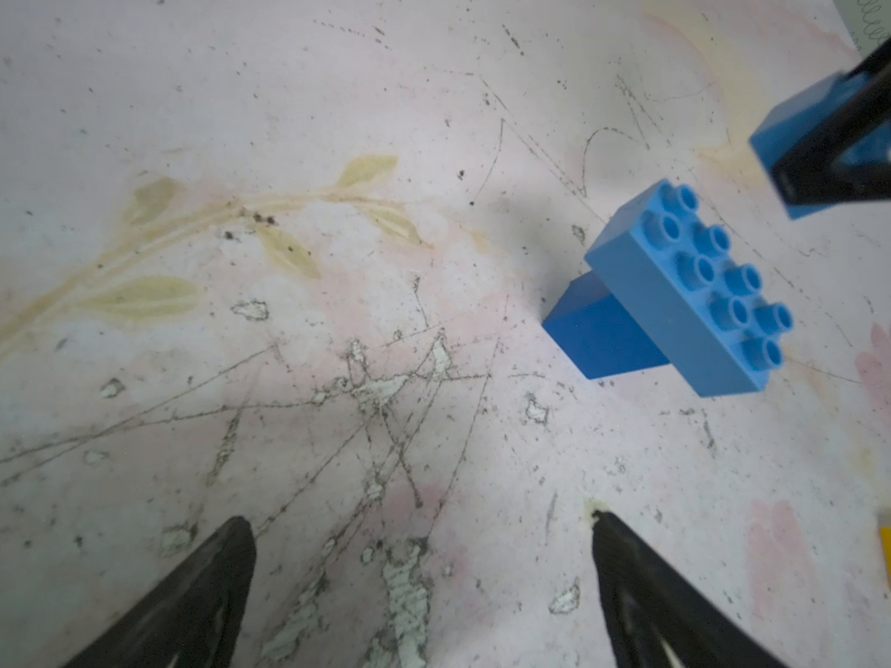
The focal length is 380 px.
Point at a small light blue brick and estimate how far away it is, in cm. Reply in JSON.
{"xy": [658, 258], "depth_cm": 11.2}
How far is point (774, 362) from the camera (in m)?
0.114
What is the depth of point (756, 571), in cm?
17.2
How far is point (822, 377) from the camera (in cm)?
23.4
